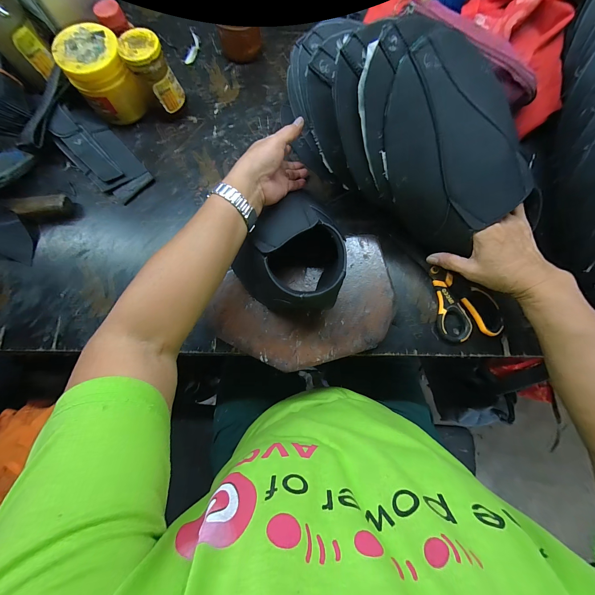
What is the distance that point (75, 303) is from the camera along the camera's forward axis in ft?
1.32

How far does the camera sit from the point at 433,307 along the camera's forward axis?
391 millimetres

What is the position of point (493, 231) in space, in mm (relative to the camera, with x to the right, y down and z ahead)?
(239, -81, 320)

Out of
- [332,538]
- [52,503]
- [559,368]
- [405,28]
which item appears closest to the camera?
[52,503]

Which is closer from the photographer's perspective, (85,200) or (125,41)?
(125,41)

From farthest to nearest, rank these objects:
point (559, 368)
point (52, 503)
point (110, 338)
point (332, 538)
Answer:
point (559, 368), point (110, 338), point (332, 538), point (52, 503)

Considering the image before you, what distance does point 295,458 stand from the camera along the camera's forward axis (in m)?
0.23

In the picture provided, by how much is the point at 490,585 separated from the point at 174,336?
28.2 centimetres

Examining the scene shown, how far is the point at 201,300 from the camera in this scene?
283mm

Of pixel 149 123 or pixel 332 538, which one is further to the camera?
pixel 149 123

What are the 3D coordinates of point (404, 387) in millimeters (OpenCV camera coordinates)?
(212, 179, 522)

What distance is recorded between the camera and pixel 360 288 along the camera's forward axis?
382 mm

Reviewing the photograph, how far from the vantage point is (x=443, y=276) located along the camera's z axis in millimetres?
393

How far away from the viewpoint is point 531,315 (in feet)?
1.01

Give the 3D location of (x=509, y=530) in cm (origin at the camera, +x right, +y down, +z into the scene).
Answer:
(14.6, 16.0, 18.0)

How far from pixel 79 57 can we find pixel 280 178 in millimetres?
335

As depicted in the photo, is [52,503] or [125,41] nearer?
[52,503]

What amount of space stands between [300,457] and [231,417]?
0.28 metres

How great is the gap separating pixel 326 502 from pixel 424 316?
0.28 metres

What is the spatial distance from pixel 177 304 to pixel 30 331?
0.32m

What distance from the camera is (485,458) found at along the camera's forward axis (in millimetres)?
1003

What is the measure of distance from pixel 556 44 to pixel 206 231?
604mm

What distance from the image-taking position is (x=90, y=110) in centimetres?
43.5
